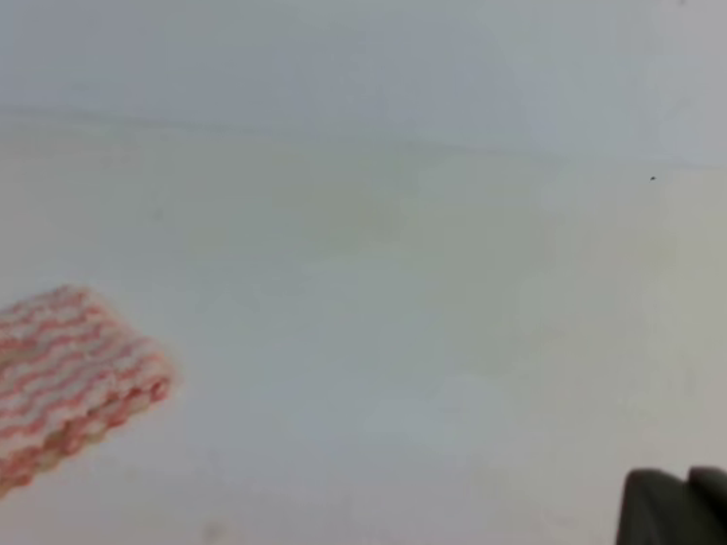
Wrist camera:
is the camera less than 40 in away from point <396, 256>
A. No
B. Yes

B

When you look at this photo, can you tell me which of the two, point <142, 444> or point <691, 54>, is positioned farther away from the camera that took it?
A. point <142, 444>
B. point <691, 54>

B

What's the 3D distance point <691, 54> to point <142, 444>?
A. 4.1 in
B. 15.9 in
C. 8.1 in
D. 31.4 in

B

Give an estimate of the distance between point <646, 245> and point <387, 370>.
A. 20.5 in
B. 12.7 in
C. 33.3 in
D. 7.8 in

D

